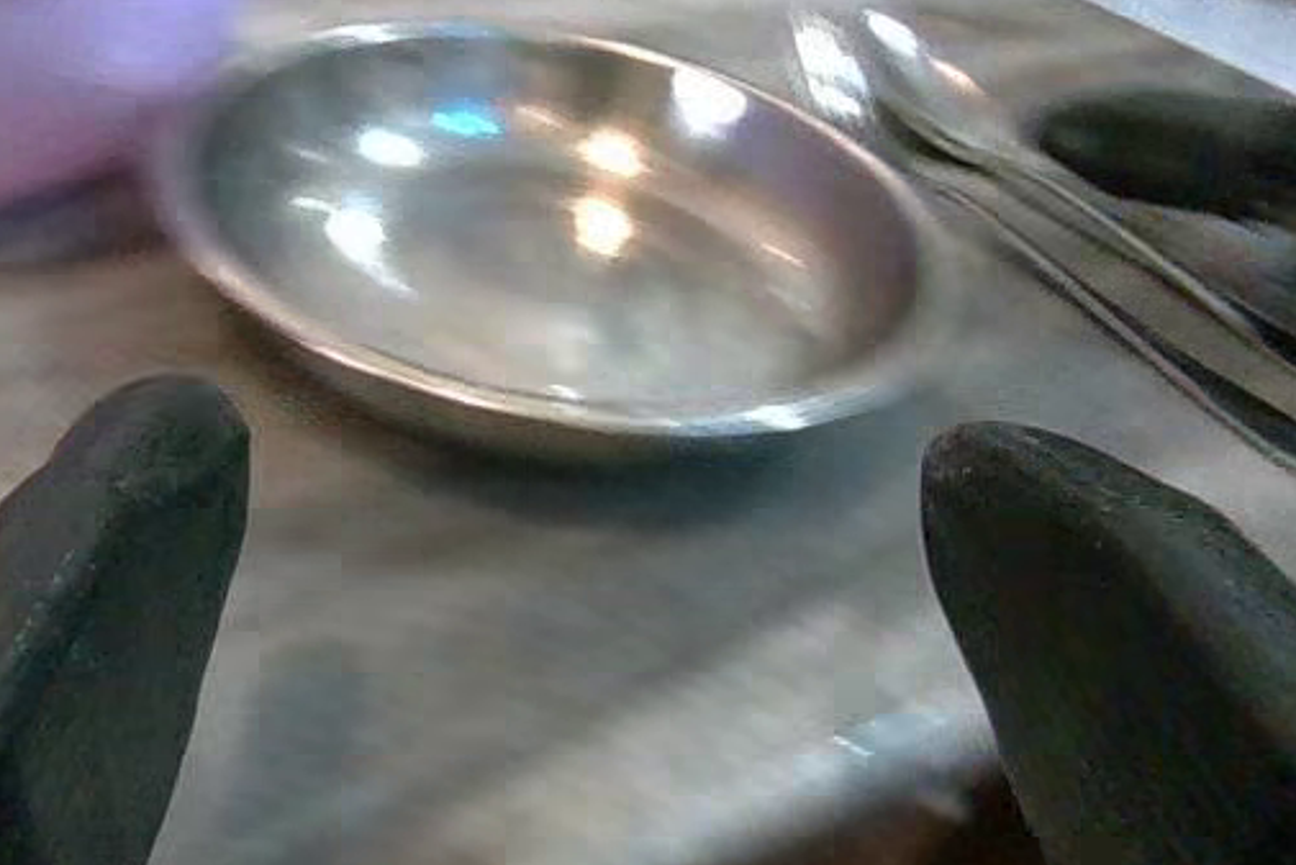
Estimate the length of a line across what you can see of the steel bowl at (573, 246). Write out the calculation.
Actual size: about 15.4 cm
Opposite edges: (156, 196), (944, 292)
Apparent size = sqrt((944 - 156)^2 + (292 - 196)^2) = 794 px
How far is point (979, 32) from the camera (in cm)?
43.0
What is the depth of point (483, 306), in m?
0.217
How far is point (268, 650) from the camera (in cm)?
15.1
